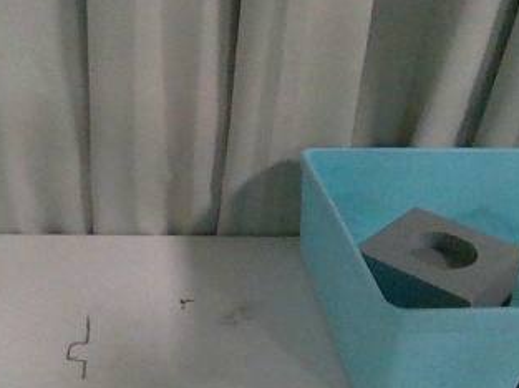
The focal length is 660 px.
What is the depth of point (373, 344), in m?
0.411
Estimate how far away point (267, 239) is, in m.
0.640
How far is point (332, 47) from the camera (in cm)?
53.5
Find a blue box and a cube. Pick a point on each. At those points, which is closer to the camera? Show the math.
Blue box: at (420, 367), depth ≈ 40.5 cm
Cube: at (430, 261), depth ≈ 46.6 cm
Comparison: 40.5 < 46.6
Closer: blue box
